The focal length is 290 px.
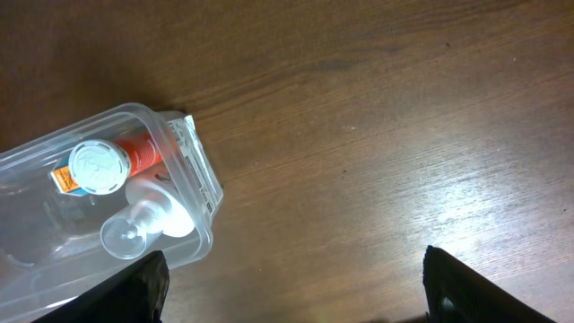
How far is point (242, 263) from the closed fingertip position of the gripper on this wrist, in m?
0.273

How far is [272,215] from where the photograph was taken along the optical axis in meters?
0.332

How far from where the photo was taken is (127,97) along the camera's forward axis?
0.306 m

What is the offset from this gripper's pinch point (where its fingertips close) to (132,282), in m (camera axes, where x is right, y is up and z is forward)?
(-0.039, 0.004, -0.021)

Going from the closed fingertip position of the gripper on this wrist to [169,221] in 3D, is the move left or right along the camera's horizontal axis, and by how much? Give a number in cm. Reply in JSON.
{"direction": "left", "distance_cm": 8.5}

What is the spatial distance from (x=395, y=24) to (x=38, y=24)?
1.170ft

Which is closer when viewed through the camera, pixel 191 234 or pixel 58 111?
pixel 191 234

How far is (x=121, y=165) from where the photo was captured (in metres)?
0.175

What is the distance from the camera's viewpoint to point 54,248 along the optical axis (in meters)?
0.354

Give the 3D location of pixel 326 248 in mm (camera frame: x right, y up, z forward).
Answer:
(50, -102, 339)

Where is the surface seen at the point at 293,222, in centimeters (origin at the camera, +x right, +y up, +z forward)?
(1.1, -7.1, 33.3)

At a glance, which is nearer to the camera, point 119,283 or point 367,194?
point 119,283

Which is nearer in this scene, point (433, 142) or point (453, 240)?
point (433, 142)

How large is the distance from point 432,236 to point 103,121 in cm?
34.4

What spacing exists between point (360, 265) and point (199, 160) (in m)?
0.220

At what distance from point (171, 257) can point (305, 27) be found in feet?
0.792

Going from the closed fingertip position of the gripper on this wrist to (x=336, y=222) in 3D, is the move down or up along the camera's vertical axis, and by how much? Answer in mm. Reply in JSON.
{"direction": "down", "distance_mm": 35}

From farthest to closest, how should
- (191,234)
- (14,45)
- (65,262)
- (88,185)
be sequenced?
(65,262) → (14,45) → (191,234) → (88,185)

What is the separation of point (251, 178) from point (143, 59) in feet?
0.542

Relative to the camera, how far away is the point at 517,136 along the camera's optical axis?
0.300 meters

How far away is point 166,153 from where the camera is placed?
0.713 ft

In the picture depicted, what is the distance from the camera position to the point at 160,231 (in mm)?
208

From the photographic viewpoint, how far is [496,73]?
28.5 cm

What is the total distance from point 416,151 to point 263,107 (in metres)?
0.168

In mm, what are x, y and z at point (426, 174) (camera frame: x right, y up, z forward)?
(153, -15, 313)

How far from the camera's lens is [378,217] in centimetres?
32.7

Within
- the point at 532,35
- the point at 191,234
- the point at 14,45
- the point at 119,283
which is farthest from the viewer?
the point at 14,45
